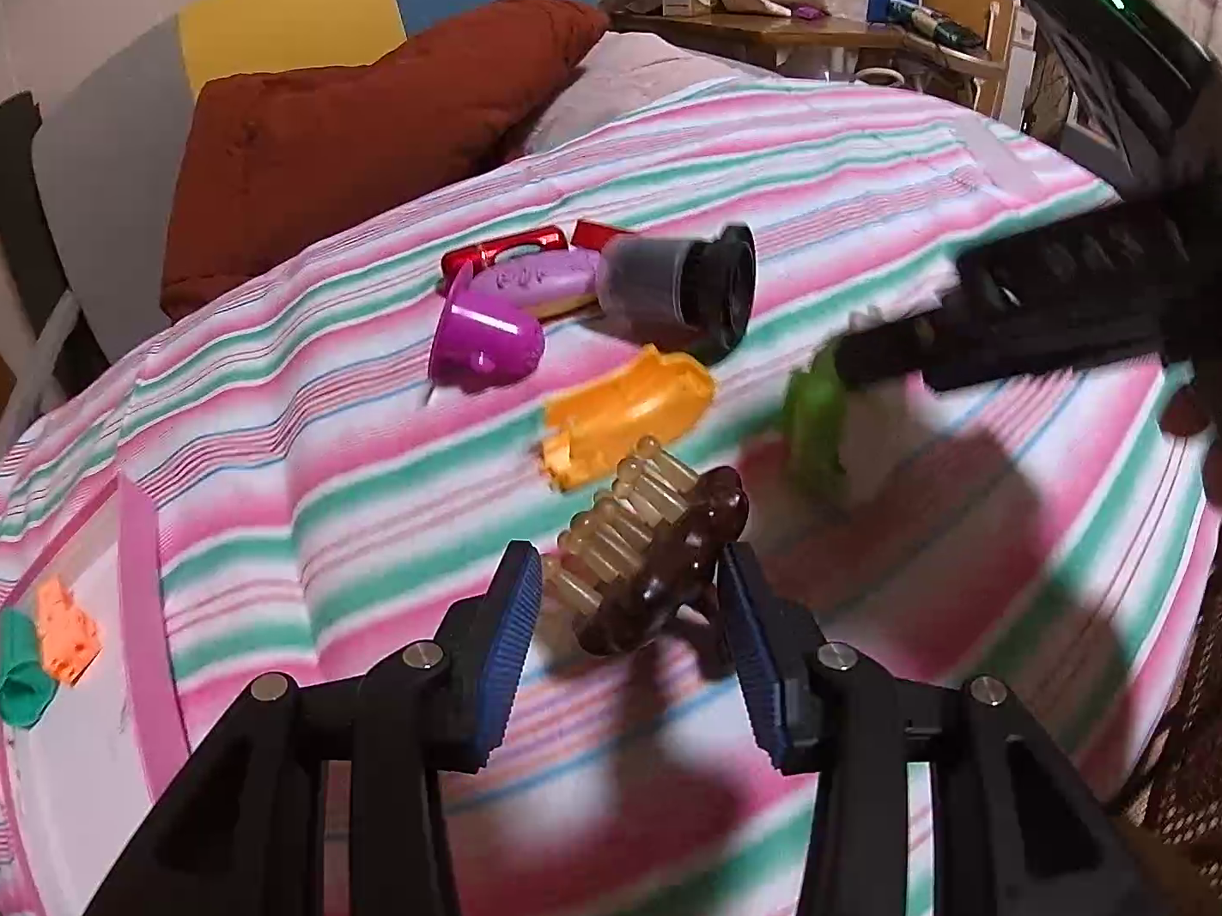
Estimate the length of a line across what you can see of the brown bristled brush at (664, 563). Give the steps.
True size ≈ 3.6 cm
Endpoints: (593, 503), (703, 597)
Size in pixels = √((703 − 593)² + (597 − 503)²) = 145 px
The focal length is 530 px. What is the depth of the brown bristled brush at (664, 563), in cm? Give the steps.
Distance from the camera = focal length × true size ÷ size in pixels = 530 × 3.6 ÷ 145 = 13.2 cm
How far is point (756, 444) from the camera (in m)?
0.203
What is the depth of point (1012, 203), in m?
0.351
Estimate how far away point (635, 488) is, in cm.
13.6
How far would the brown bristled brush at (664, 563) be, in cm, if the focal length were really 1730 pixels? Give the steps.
Distance from the camera = focal length × true size ÷ size in pixels = 1730 × 3.6 ÷ 145 = 43.0 cm
